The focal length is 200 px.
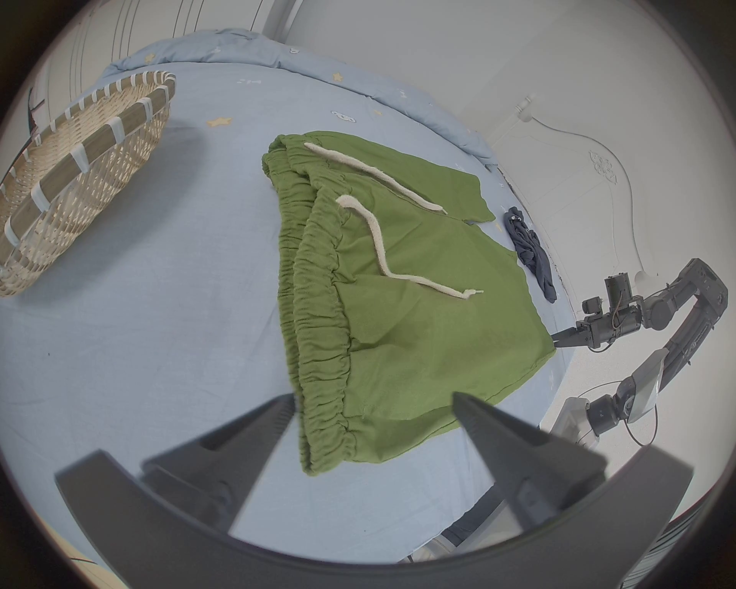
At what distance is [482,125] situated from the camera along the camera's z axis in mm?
1128

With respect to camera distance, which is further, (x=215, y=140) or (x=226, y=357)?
(x=215, y=140)

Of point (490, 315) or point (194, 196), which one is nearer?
point (194, 196)

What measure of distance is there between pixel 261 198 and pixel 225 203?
3.2 centimetres

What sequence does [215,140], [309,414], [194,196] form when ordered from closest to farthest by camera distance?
1. [309,414]
2. [194,196]
3. [215,140]

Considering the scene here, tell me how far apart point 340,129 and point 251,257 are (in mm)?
294

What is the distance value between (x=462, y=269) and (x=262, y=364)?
0.246m

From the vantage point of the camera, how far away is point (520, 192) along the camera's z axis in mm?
950

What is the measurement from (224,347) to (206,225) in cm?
9.7

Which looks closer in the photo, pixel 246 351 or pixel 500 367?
pixel 246 351

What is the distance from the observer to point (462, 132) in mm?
659

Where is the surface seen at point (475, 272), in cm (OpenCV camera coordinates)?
(15.5, -3.3, 26.5)

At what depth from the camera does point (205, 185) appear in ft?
0.439

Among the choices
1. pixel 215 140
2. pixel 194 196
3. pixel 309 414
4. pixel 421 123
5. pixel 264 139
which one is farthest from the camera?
pixel 421 123

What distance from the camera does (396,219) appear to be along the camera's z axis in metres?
0.176

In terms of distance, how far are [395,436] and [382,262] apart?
131 mm

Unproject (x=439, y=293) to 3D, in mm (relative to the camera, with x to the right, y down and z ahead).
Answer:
(76, -2, 204)

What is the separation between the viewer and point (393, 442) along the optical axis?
4.71 inches

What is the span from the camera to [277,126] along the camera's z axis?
0.685 feet

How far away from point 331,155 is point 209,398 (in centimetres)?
18.5

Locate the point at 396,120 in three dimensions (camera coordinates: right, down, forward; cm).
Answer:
(8.2, -51.0, 46.0)

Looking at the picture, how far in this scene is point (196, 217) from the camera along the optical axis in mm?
122

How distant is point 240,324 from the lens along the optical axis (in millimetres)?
116
